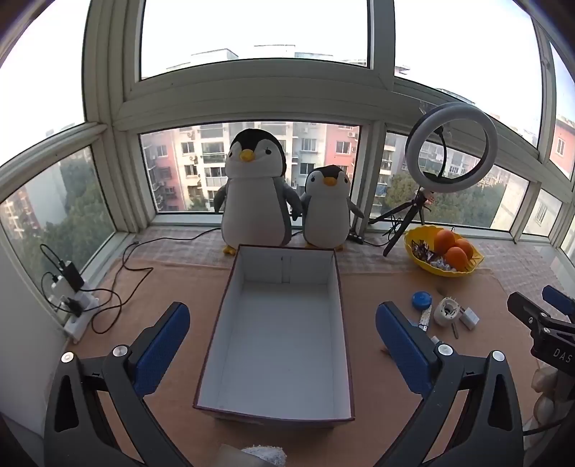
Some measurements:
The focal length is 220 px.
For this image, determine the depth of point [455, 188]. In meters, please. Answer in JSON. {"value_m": 0.439}
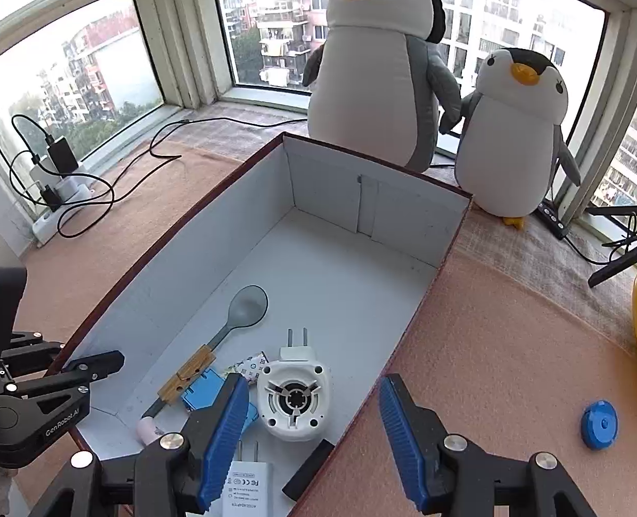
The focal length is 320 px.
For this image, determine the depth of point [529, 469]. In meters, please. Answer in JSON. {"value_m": 0.057}
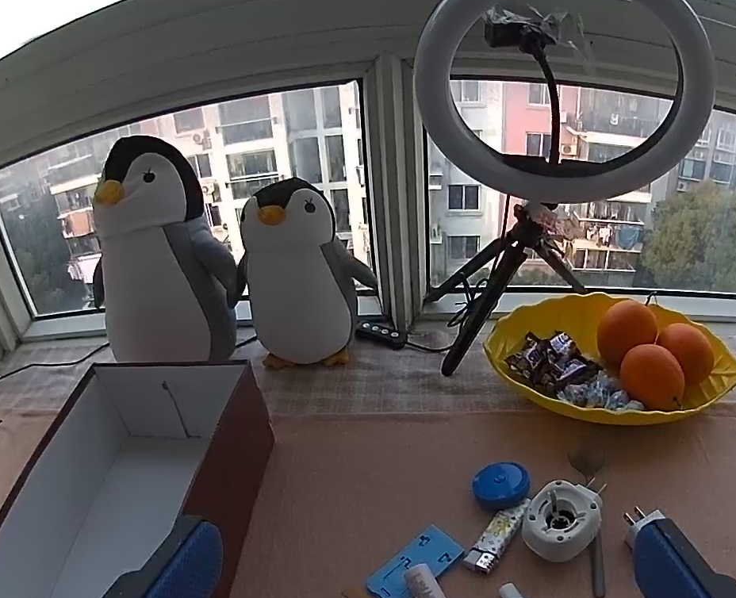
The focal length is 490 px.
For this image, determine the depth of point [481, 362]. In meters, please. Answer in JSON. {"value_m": 0.569}
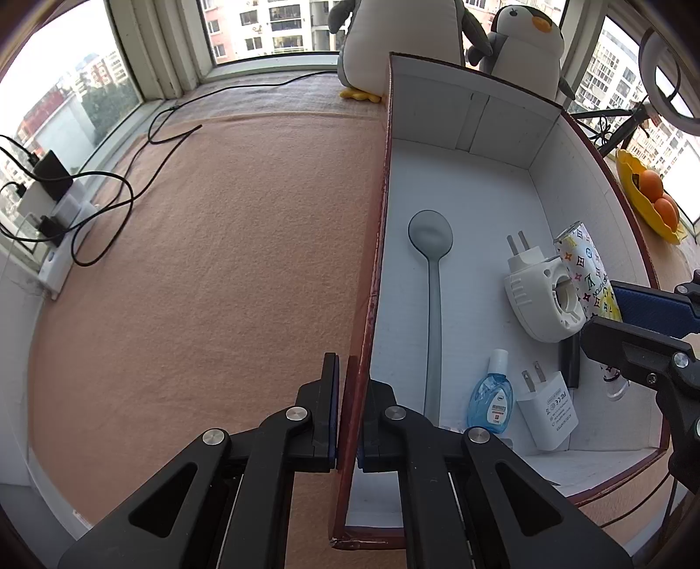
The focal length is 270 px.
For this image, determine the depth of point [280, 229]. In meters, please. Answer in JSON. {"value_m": 0.211}
